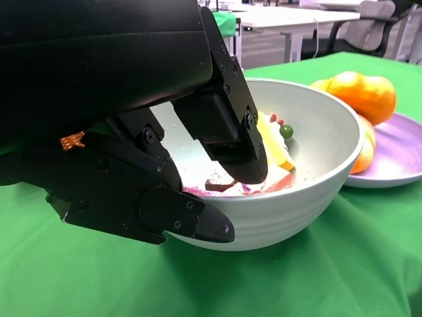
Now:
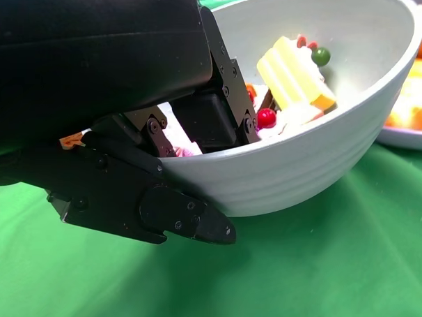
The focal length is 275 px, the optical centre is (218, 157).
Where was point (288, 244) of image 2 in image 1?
[261, 269]
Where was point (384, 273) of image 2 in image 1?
[329, 288]
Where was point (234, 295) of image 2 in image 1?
[223, 313]
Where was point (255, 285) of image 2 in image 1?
[239, 304]
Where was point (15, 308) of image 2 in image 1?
out of view
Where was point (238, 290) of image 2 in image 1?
[226, 308]
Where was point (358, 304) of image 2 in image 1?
[312, 313]
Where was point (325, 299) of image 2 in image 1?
[290, 311]
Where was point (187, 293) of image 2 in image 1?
[186, 314]
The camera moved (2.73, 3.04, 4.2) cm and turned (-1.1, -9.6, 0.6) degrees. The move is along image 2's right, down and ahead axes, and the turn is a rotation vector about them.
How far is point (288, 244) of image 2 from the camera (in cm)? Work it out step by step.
Match in image 1: (261, 269)
Lens distortion: small
Without the rotation = (261, 269) rotated by (1.1, 9.6, -0.6) degrees = (311, 267)
Shift in x = 311 - 288 = 23 px
Pixels from centre = 311 - 218 = 93 px
Depth = (focal length × move right - pixels from centre × move ahead) / shift = (275 × 2.73 - 93 × 4.2) / 23 = (750.75 - 390.6) / 23 = 360.15 / 23 = 15.7 cm
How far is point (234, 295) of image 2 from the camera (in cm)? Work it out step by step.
Match in image 1: (223, 313)
Lens distortion: small
Without the rotation = (223, 313) rotated by (1.1, 9.6, -0.6) degrees = (271, 308)
Shift in x = 271 - 234 = 37 px
Pixels from centre = 271 - 218 = 53 px
Depth = (focal length × move right - pixels from centre × move ahead) / shift = (275 × 2.73 - 53 × 4.2) / 37 = (750.75 - 222.6) / 37 = 528.15 / 37 = 14.3 cm
